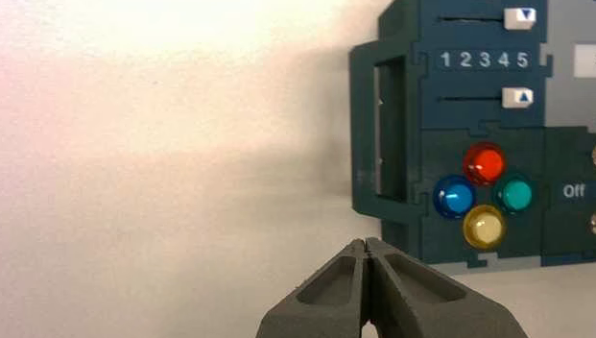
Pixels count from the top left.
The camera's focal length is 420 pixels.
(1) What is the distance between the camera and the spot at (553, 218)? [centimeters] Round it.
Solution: 31
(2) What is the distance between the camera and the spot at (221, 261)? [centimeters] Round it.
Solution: 38
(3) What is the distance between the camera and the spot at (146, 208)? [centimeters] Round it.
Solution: 38
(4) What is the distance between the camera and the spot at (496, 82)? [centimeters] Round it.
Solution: 30
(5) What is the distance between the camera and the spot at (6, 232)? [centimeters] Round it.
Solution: 37
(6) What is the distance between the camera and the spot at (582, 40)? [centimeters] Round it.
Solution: 30
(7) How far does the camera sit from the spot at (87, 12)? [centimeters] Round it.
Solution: 36
